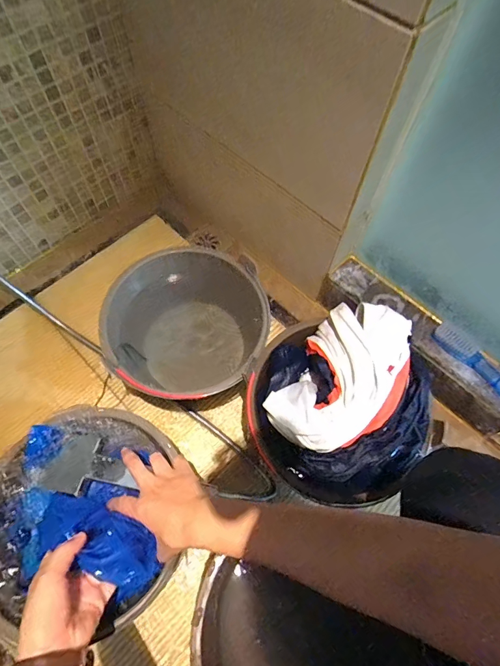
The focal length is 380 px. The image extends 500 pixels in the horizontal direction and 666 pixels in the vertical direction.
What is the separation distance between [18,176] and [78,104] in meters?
0.18

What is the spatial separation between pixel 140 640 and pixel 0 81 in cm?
91.2

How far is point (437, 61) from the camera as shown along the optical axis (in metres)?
0.45

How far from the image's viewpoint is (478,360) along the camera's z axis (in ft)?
2.23

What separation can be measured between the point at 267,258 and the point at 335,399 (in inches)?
19.70

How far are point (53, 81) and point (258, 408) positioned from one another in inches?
26.50

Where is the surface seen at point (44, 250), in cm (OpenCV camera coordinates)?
(-48.9, -19.6, 89.9)

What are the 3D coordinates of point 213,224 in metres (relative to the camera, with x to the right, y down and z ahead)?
(-0.094, -0.278, 0.961)

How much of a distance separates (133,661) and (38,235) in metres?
0.84

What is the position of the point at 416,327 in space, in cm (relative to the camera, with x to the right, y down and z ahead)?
(31.4, -1.0, 71.0)

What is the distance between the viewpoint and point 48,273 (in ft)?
3.05

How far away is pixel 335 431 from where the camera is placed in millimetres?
506

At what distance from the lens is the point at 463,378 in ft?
2.24

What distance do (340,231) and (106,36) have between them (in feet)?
1.80

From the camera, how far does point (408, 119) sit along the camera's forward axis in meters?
0.53

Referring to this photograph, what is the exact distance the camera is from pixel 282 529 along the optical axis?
36.8cm

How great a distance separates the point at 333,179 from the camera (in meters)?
0.59

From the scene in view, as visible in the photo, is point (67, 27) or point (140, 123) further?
point (140, 123)

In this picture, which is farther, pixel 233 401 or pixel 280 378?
pixel 233 401

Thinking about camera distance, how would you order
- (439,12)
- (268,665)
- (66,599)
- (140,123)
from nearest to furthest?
1. (66,599)
2. (439,12)
3. (268,665)
4. (140,123)

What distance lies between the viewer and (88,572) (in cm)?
42.3

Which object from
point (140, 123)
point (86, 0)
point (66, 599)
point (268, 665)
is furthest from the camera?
point (140, 123)

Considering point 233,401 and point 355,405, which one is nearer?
point 355,405
